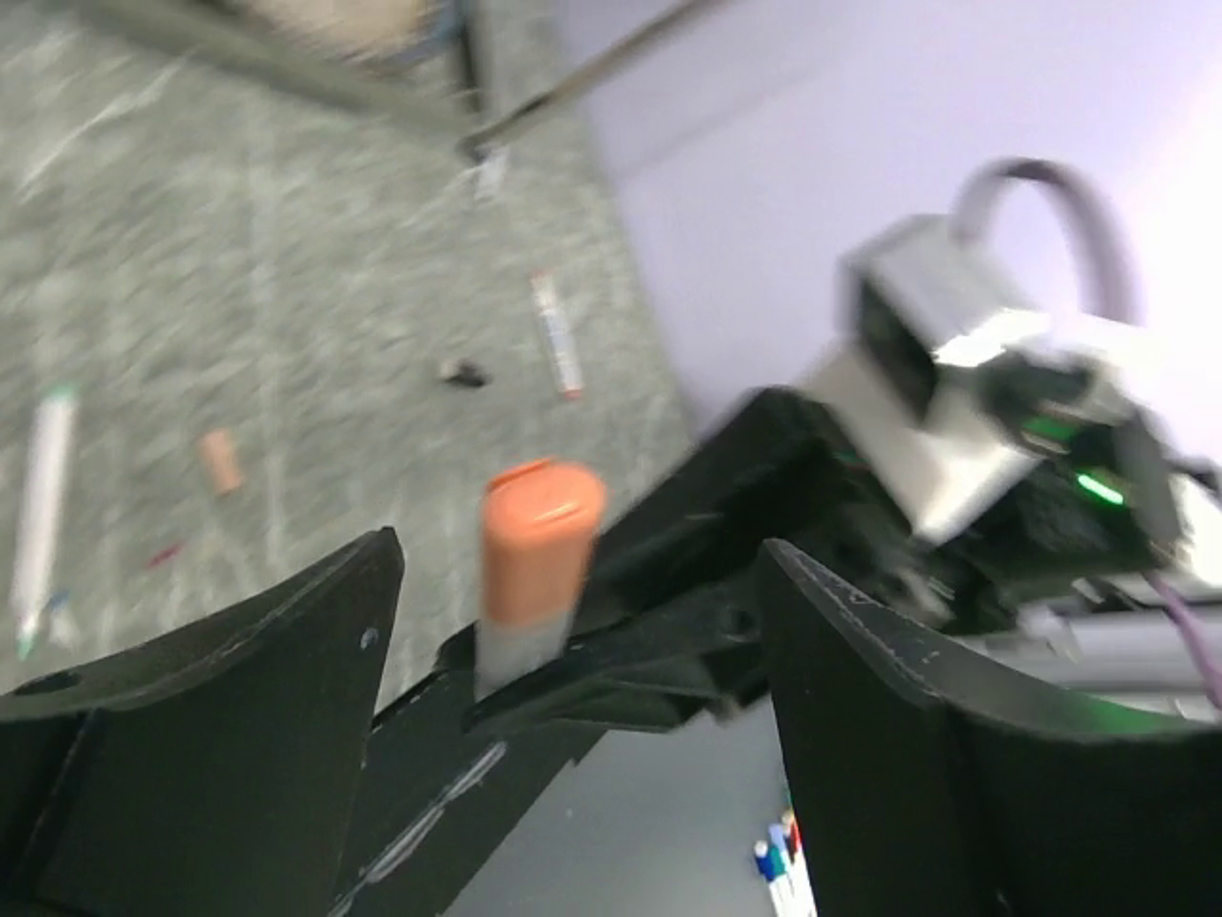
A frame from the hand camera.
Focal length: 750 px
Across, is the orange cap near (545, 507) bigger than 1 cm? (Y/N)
Y.
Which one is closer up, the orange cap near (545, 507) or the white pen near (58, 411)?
The orange cap.
